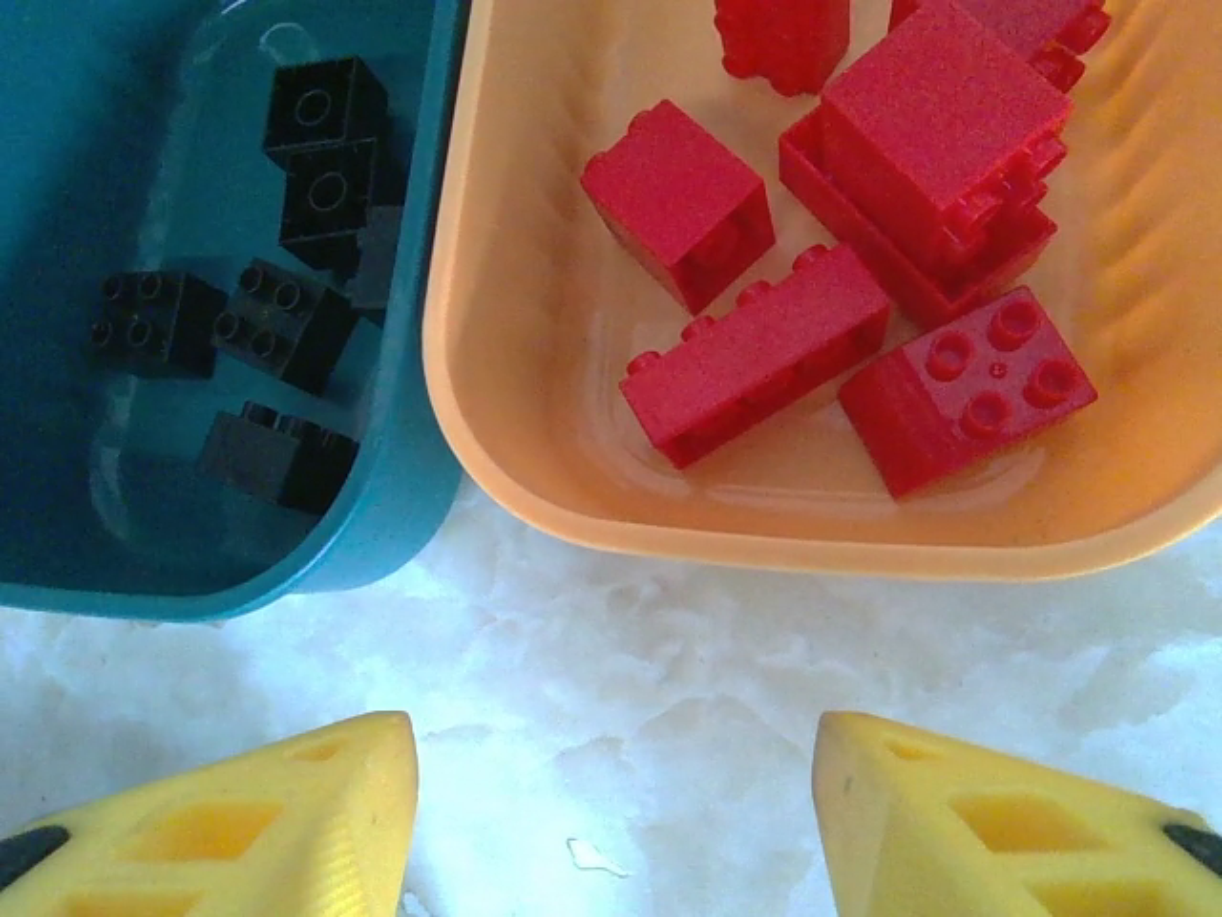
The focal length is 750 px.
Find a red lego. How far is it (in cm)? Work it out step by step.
Location: (684, 205)
Edges: (620, 140), (746, 266)
Apparent size = sqrt((746 - 620)**2 + (266 - 140)**2) = 178 px
Actual size ~ 4.7 cm
Depth = focal length * actual size / apparent size = 750 * 4.7 / 178 = 19.8 cm
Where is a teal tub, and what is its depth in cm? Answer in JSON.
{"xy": [138, 170], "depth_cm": 27.0}
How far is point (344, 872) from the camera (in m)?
0.070
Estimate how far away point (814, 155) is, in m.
0.189
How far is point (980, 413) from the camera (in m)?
0.172
